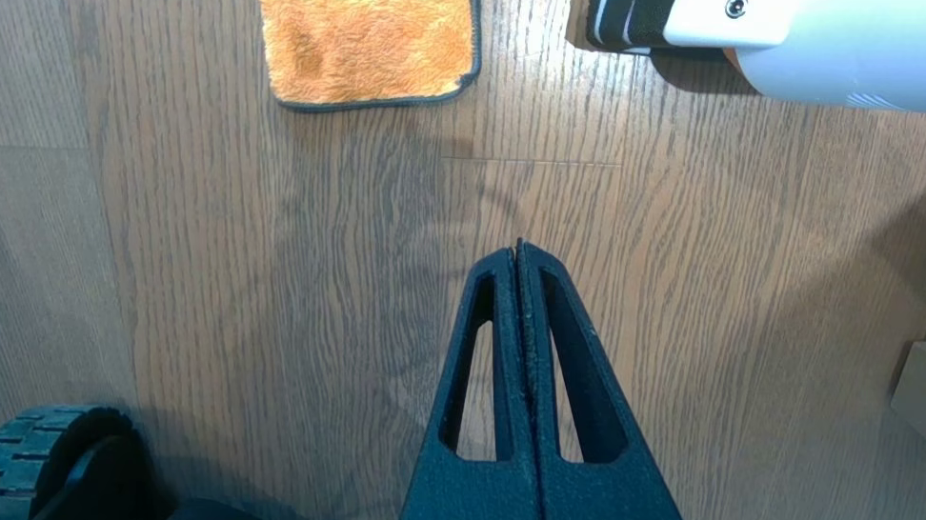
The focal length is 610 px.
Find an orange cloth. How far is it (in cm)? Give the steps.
Location: (363, 22)
Endpoints: (262, 28), (478, 28)
Apparent span = 478 − 262 = 216 px
Physical span ≈ 14.1 cm
Depth = focal length × physical span / apparent span = 610 × 14.1 / 216 = 39.8 cm
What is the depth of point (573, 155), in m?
0.424
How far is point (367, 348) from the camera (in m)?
0.483
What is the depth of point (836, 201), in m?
0.434
